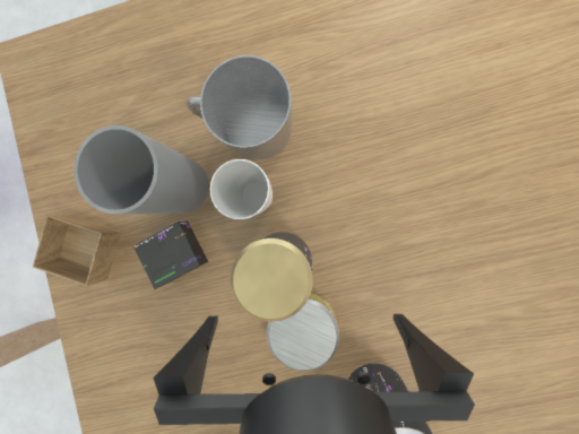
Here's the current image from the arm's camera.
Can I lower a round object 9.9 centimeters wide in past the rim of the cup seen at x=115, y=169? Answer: no
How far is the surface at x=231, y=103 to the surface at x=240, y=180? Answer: approx. 10.2 centimeters
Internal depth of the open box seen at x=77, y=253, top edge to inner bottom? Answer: approx. 3.2 centimeters
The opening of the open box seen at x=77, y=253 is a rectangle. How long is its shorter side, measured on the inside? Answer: approx. 6.5 centimeters
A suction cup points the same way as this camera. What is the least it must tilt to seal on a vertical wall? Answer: approx. 85°
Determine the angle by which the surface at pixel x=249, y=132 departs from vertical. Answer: approx. 90°
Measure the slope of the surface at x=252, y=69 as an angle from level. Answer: approx. 89°
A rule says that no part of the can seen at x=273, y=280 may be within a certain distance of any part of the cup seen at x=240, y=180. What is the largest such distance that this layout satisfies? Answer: approx. 2.3 centimeters
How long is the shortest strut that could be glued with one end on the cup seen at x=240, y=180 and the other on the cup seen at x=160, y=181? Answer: approx. 3.4 centimeters
